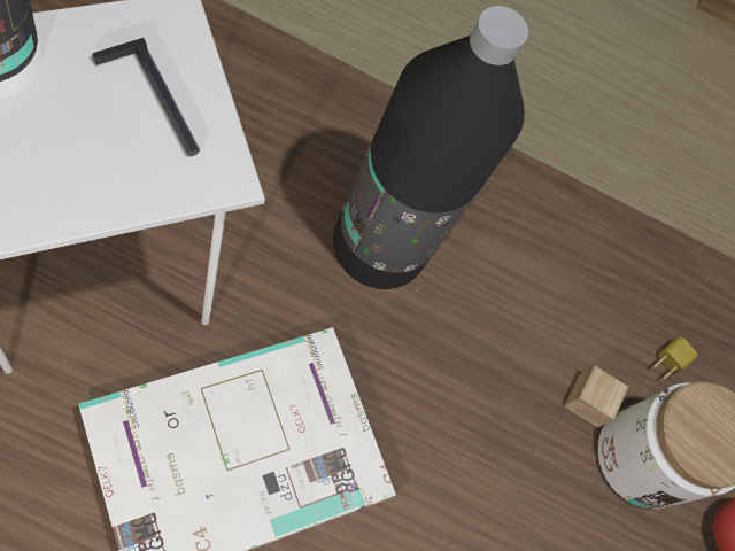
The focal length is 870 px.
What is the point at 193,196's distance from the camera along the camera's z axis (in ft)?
1.621

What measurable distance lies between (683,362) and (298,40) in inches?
18.45

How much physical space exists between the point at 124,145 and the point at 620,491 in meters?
0.496

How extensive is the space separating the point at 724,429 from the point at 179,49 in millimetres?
481

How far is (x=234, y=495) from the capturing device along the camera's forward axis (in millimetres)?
658

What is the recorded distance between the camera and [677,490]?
67.8cm

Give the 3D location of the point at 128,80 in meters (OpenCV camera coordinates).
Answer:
(-0.142, -0.115, 0.513)

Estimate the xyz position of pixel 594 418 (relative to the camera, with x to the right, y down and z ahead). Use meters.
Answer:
(0.194, 0.122, 0.756)

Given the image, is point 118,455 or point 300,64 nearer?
point 118,455

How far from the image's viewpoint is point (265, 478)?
0.668 meters

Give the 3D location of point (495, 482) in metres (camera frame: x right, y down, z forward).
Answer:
(0.106, 0.172, 0.730)

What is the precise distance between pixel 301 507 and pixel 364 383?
0.400 feet

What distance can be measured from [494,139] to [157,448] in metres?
0.339

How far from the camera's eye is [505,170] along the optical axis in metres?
0.848

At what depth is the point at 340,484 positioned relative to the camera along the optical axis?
2.227 ft

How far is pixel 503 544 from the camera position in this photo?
0.713 metres

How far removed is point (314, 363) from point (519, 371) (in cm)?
18.8

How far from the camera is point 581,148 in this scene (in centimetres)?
188.6

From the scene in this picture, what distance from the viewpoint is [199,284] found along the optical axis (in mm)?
739
